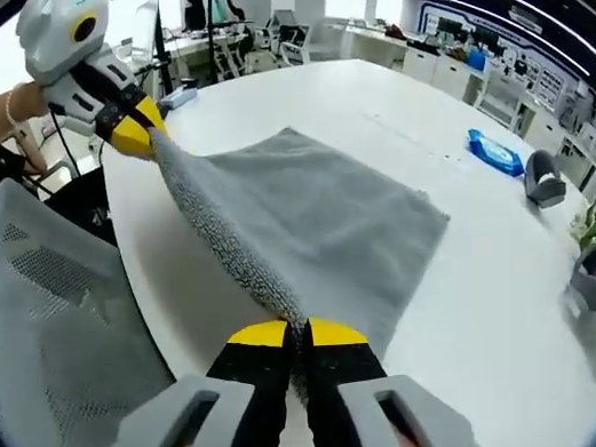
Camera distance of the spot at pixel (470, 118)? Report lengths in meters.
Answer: ~0.63 m
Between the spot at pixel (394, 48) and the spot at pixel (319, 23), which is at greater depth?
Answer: The spot at pixel (394, 48)
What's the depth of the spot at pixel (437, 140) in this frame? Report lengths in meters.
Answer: ~0.48 m
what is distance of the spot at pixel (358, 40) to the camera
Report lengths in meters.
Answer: ~2.53 m
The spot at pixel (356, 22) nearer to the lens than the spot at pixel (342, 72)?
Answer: No
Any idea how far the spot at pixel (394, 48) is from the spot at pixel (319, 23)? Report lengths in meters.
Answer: ~1.89 m
